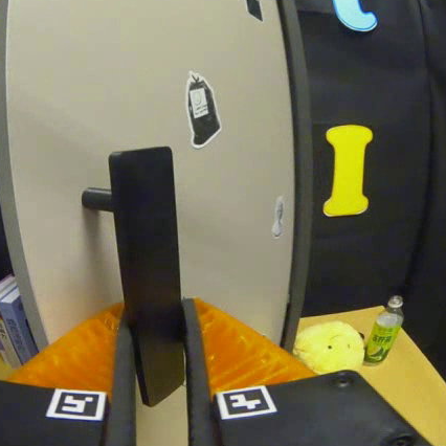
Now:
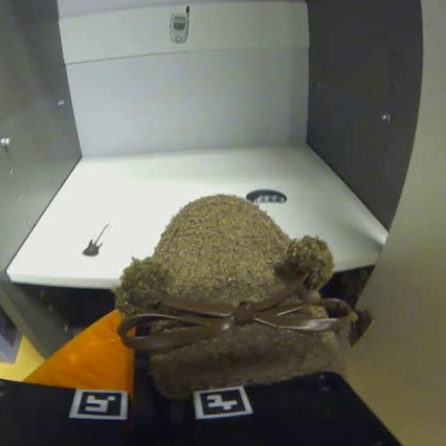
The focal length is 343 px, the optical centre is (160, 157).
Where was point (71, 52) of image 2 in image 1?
hidden
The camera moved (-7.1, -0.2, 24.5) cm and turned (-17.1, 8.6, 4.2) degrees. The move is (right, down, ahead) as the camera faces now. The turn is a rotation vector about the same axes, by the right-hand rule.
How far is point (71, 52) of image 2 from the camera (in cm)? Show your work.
In image 1: hidden, so can't triangulate
Estimated depth ≈ 46.4 cm
